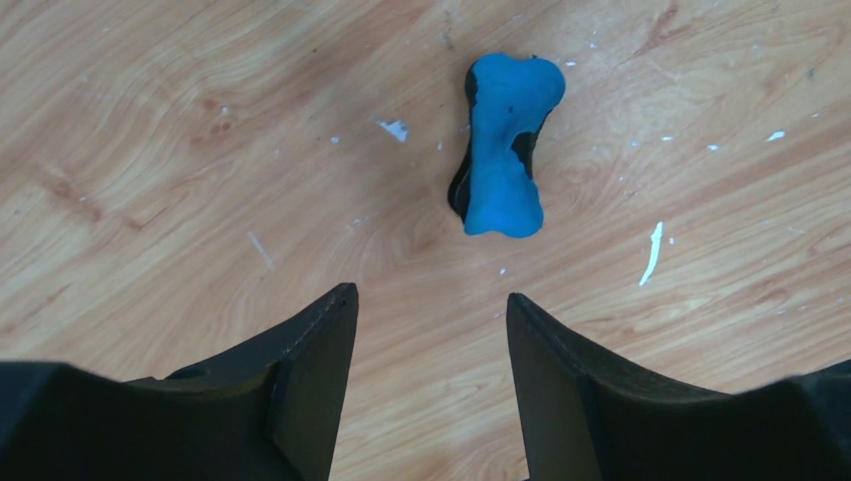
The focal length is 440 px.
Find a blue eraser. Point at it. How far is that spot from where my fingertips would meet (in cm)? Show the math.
Where the fingertips would meet: pixel (431, 299), depth ≈ 14.9 cm
Blue eraser: pixel (515, 89), depth ≈ 16.3 cm
Forward = object depth − fingertip depth = 16.3 − 14.9 = 1.4 cm
Right of the fingertips ≈ 3.2 cm
Down from the fingertips ≈ -7.7 cm
Distance = √(forward² + right² + down²) = √(1.4² + 3.2² + (-7.7)²) = 8.5 cm
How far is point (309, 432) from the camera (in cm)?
9.4
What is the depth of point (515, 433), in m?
0.260
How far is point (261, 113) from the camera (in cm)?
19.3
